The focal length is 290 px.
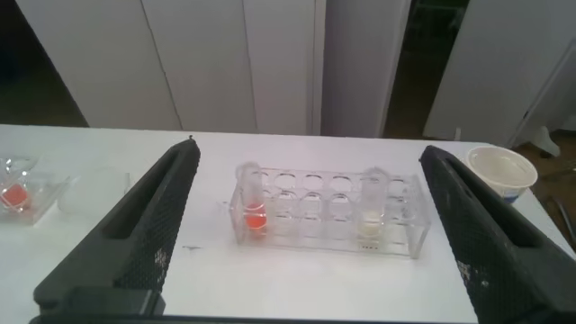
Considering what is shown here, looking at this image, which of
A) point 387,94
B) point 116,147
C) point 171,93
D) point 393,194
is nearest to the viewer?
point 393,194

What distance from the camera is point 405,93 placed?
6.535ft

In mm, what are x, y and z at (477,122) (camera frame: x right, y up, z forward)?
(952, 211, 1441)

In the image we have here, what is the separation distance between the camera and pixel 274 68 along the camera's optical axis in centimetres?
109.7

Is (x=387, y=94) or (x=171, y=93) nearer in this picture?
(x=387, y=94)

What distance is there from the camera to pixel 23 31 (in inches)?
106.49

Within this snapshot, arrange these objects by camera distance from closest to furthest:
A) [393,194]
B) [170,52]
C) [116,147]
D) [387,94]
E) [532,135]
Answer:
1. [393,194]
2. [116,147]
3. [387,94]
4. [170,52]
5. [532,135]

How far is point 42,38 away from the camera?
1.097 metres

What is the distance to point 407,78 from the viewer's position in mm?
2125

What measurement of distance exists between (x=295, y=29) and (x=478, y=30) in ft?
2.677

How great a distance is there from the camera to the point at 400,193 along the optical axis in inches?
14.96

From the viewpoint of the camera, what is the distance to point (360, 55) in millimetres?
1072

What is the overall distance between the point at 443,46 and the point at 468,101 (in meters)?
1.216

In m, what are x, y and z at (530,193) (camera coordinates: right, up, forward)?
(0.373, -0.042, 0.441)

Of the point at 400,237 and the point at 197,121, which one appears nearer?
the point at 400,237

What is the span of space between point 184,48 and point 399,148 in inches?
41.11

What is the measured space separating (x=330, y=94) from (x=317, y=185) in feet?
3.169

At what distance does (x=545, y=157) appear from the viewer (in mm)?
1471

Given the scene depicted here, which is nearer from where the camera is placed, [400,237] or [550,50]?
[400,237]

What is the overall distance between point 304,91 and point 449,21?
186.4 centimetres

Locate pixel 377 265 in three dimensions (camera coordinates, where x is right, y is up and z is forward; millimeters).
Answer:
(114, -126, 364)

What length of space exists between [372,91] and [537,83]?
2.508 ft

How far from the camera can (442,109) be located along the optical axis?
4.755ft
